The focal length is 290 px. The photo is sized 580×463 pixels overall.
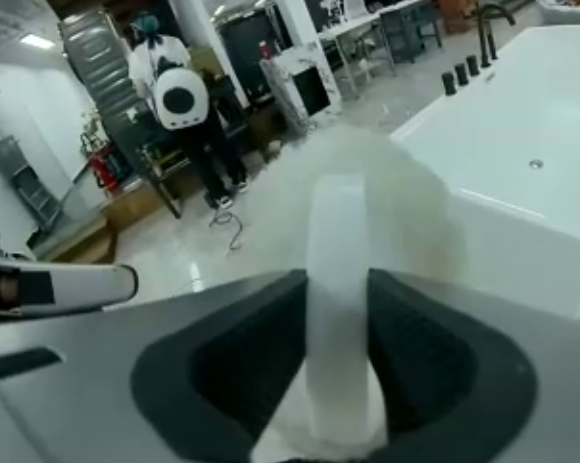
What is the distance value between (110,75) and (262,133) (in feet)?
5.295

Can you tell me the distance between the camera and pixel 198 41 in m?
2.801

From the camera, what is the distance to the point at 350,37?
8.798ft

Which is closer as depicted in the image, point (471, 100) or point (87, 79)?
point (471, 100)

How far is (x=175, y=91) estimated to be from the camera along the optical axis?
160.6 cm

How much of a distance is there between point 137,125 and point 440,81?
2.825 meters

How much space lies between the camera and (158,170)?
2.470 metres

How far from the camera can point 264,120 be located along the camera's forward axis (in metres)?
2.873

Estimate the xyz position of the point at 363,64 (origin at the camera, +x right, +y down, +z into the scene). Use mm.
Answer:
(829, -1883, 2856)

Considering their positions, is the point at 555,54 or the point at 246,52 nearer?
the point at 555,54

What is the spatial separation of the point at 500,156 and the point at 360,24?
2.373 metres

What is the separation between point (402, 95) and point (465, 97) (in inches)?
70.00

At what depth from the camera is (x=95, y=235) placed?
2586 mm

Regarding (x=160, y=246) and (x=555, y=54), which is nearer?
(x=555, y=54)

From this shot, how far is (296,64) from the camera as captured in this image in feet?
7.492

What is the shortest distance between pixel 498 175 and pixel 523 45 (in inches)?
29.12

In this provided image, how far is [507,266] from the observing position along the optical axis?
58.0 cm

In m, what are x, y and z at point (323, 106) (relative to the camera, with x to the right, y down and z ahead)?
(0.305, -1.173, 2.570)

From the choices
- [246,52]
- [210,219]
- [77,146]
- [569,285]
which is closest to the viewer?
[569,285]

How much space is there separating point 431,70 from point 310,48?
1.446m

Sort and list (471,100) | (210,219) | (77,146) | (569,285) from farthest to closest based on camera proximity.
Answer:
1. (77,146)
2. (210,219)
3. (471,100)
4. (569,285)

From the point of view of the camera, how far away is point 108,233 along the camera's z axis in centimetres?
263.4

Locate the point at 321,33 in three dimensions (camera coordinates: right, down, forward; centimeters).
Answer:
(30.5, -217.0, 269.8)
